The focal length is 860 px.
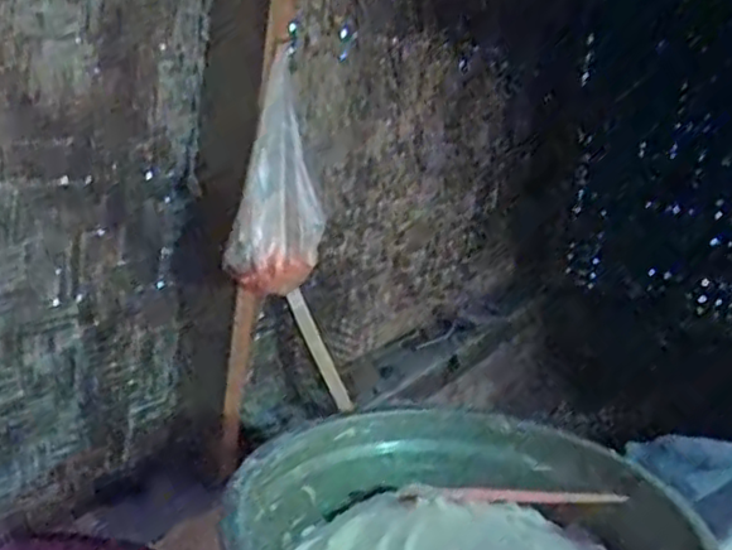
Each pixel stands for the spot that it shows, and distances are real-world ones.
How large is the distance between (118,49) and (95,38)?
4.3 cm

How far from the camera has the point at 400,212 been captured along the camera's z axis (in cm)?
177.1

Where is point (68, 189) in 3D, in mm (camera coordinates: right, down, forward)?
(-353, -101, 1020)

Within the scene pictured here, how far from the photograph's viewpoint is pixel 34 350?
103.4 cm

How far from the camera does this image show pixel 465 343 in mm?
2049

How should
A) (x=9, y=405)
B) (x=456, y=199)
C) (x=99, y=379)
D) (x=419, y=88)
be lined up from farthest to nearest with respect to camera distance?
(x=456, y=199)
(x=419, y=88)
(x=99, y=379)
(x=9, y=405)

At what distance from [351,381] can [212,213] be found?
624 mm

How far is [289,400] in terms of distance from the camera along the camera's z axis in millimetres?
1470

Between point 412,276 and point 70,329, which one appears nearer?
point 70,329

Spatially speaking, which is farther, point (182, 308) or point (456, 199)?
point (456, 199)

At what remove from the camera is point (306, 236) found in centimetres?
116.2

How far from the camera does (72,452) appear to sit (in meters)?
1.130

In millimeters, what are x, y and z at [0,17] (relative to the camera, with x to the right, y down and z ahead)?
(-369, -261, 868)

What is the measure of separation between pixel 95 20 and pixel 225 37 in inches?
8.30

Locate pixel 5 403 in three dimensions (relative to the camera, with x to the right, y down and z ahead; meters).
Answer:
(-0.428, 0.152, 1.015)

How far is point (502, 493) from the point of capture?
0.870m

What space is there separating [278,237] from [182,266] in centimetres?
17.6

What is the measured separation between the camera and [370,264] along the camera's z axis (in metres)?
1.727

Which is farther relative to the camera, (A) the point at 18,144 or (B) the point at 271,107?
(B) the point at 271,107

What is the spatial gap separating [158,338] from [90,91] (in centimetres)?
37.4

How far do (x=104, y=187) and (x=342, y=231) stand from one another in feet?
1.883

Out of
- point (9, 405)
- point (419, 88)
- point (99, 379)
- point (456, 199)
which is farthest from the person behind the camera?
point (456, 199)

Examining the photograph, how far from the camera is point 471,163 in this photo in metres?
2.114
